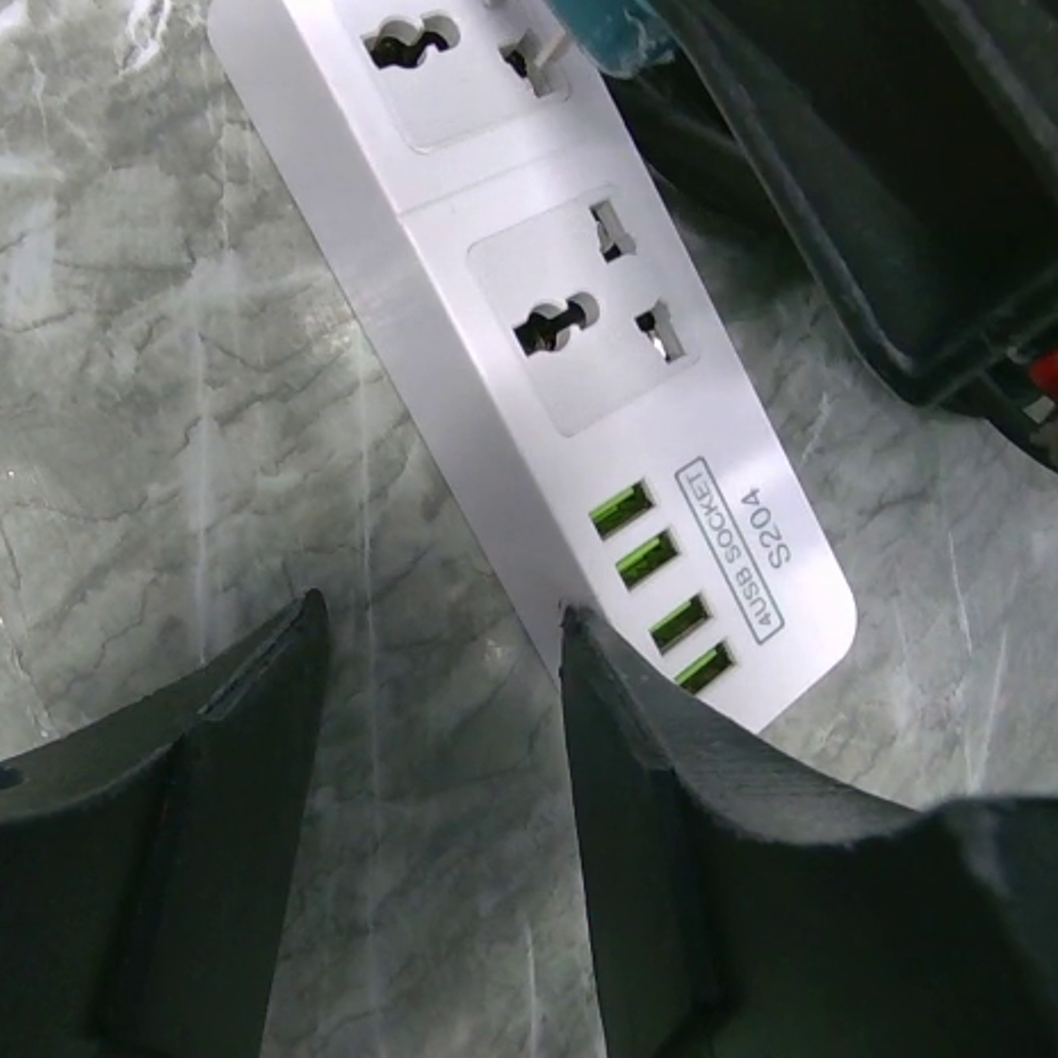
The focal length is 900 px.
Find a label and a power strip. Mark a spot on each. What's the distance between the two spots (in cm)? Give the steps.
Label: at (703, 498), depth ≈ 15.4 cm
Power strip: at (457, 156), depth ≈ 14.1 cm
Offset in the image plane ≈ 6.8 cm
Depth offset = 15.4 − 14.1 = 1.3 cm
Straight-line distance = √(offset in the image plane² + depth offset²) = √(6.8² + 1.3²) = 6.9 cm
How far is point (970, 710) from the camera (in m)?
0.220
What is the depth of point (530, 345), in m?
0.145
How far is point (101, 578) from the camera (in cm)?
14.1
